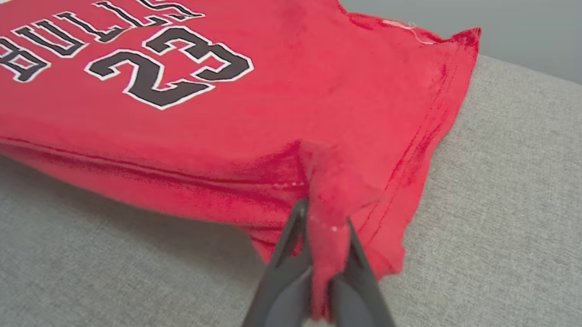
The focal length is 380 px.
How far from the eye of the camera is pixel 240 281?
6.72 inches

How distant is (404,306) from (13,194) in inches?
8.19

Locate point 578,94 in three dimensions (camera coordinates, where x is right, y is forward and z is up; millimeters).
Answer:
(201, 253, 48)

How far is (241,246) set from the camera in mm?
182

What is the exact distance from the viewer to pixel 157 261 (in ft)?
0.583

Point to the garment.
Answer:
(161, 63)

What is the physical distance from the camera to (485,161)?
0.211m

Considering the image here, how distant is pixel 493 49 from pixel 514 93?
19.4 centimetres

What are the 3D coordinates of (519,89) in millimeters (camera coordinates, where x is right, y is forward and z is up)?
(158, 254, 51)

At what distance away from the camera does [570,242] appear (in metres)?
0.180

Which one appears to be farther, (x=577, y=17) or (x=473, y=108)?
(x=577, y=17)

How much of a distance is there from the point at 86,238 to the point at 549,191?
0.243m

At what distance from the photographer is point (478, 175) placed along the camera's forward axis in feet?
0.671

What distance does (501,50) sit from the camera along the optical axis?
1.342ft

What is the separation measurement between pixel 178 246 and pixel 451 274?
0.427ft

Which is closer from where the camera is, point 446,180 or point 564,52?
point 446,180

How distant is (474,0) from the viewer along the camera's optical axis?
0.388m

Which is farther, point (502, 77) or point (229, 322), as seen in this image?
point (502, 77)
